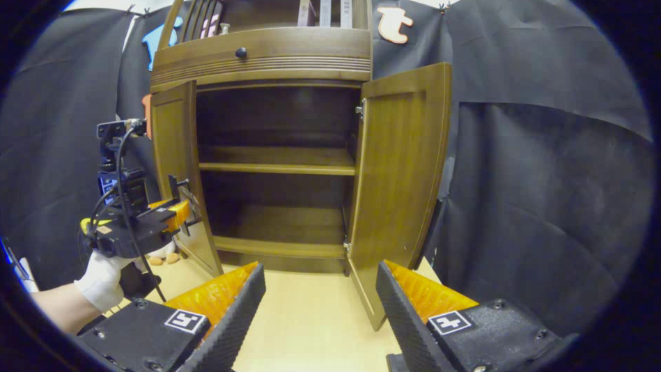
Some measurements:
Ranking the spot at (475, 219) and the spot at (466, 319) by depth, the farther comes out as the spot at (475, 219).
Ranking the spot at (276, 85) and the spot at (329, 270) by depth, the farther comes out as the spot at (329, 270).
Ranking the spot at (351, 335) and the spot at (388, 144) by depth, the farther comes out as the spot at (351, 335).
